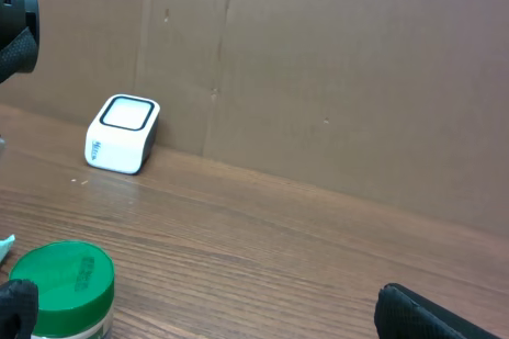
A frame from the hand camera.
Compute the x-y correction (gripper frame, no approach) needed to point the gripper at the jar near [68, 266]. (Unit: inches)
3.7 in to the left, 3.5 in down
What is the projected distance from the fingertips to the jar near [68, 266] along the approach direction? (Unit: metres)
0.119 m
